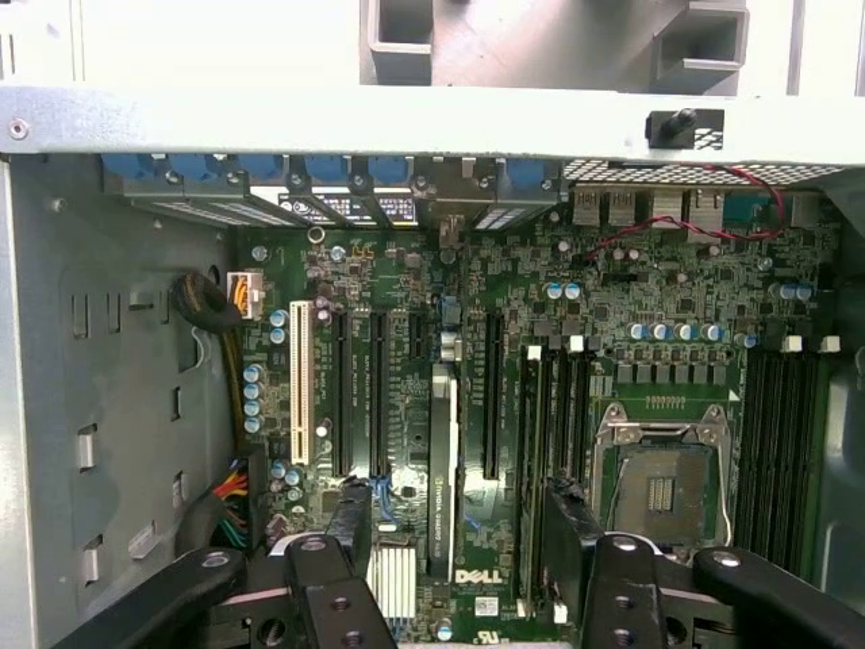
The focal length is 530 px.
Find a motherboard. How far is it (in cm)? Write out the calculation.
Position in the image: (479, 368)
Opposite edges: (265, 443), (815, 406)
Apparent span = sqrt((815 - 265)^2 + (443 - 406)^2) = 551 px
True span ≈ 30.1 cm
Distance from the camera = focal length * true span / apparent span = 530 * 30.1 / 551 = 29.0 cm
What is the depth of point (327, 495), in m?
0.293
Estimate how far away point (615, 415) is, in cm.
29.1
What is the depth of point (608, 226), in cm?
28.0
